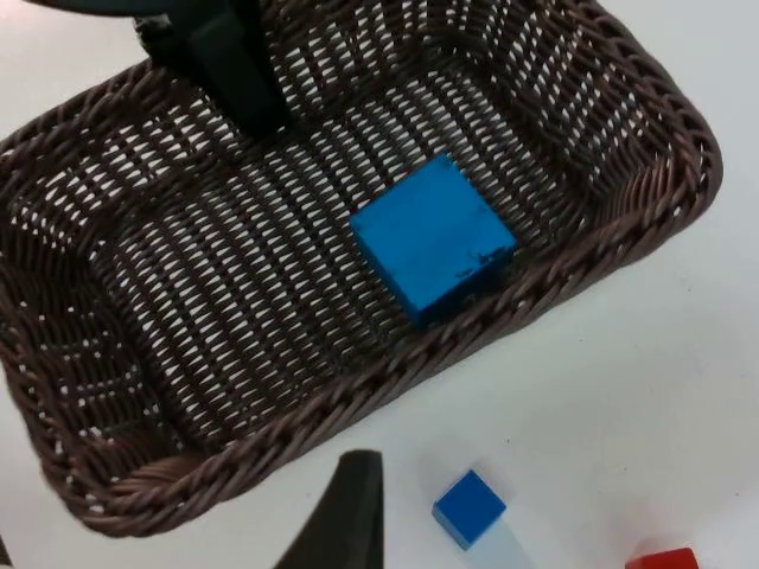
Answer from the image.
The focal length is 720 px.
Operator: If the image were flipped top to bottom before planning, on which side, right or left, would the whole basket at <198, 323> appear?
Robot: left
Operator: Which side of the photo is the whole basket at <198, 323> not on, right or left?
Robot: right
